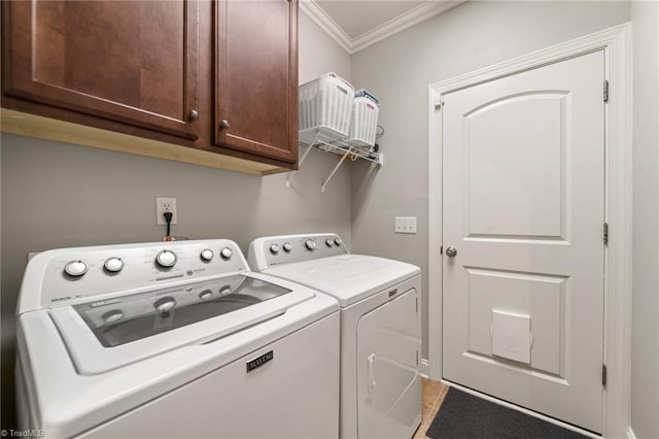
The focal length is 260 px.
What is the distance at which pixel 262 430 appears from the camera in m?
0.68

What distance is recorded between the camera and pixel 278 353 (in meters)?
0.73

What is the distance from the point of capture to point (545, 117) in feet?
5.32

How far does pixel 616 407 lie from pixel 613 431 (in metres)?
0.13

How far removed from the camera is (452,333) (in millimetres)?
1943

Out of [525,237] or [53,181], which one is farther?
[525,237]

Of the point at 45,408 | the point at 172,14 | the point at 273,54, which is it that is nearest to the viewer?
the point at 45,408

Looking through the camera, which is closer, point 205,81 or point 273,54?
point 205,81

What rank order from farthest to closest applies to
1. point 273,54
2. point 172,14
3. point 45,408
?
point 273,54 > point 172,14 > point 45,408

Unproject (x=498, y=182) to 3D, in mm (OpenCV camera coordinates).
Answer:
(1136, -245, 1761)

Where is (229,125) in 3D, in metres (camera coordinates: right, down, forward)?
(-0.43, -0.40, 1.12)

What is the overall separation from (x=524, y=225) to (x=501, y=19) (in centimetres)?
139

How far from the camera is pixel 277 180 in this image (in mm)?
1813

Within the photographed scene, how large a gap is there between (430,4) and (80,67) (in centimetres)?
224

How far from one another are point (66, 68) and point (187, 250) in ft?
2.30

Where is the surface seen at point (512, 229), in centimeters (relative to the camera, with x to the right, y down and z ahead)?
(120, 6, 172)

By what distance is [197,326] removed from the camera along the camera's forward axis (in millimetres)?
689

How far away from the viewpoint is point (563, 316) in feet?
5.22

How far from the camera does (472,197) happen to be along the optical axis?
6.11 ft

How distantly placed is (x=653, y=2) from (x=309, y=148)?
178 cm

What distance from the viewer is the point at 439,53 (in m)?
2.00

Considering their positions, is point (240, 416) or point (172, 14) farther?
point (172, 14)

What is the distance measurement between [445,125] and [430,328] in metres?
1.54
